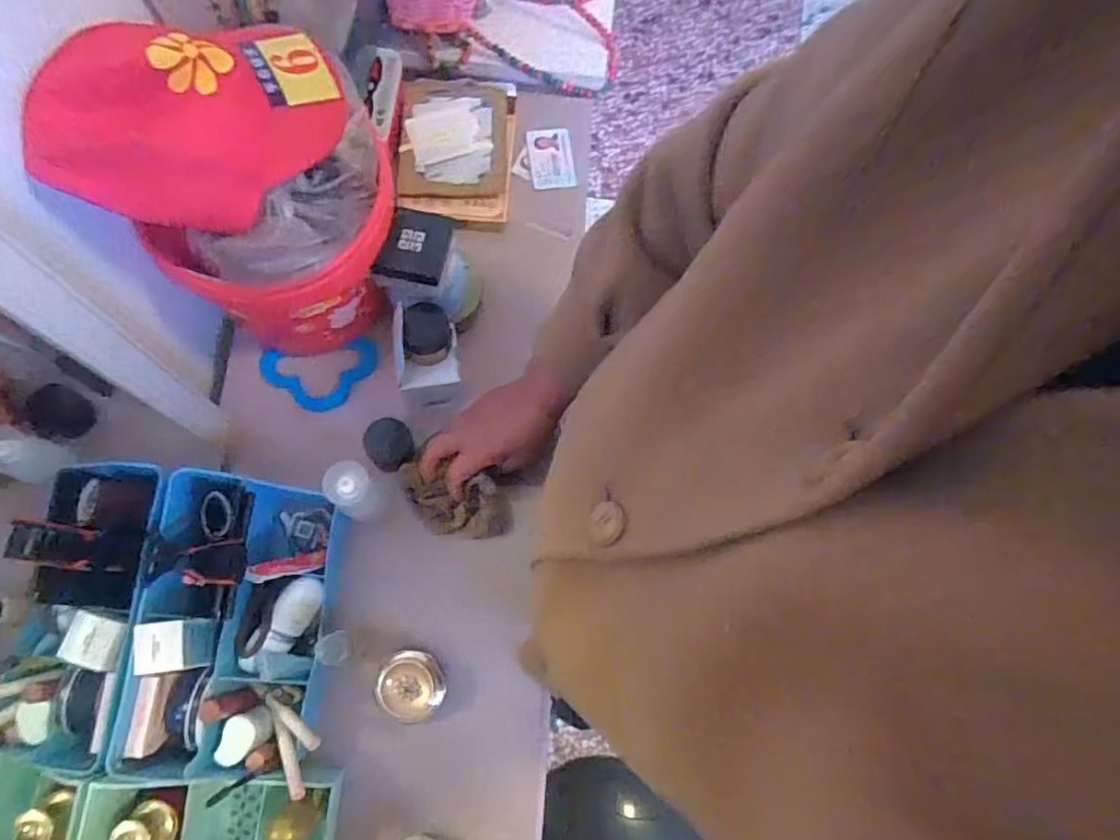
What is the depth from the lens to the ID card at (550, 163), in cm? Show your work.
Edge pixels: (550, 128), (550, 190)
Real size parallel to the image plane ≈ 7.9 cm
Size in pixels = 190 - 128 = 62 px
Focal length ≈ 590 px
Depth = focal length · real size / size in pixels = 590 · 7.9 / 62 = 75.2 cm
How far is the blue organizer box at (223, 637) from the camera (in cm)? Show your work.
Edge pixels: (240, 476), (185, 779)
Real size parallel to the image plane ≈ 28.9 cm
Size in pixels = √((240 - 185)² + (779 - 476)²) = 308 px
Depth = focal length · real size / size in pixels = 590 · 28.9 / 308 = 55.4 cm
